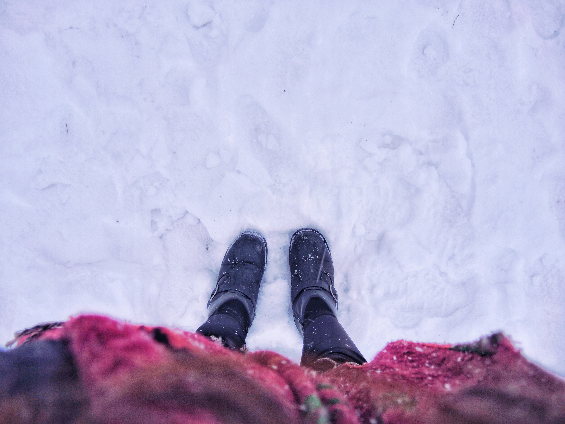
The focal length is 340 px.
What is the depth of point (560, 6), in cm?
74.0
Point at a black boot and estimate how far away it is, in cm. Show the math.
Location: (317, 300)
Endpoints: (301, 229), (330, 358)
Span in the image = √((330 - 301)² + (358 - 229)²) = 132 px
Actual span ≈ 29.0 cm
Distance from the camera = focal length × actual span / span in the image = 340 × 29.0 / 132 = 74.7 cm
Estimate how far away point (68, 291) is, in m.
0.79
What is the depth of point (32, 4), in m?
0.74
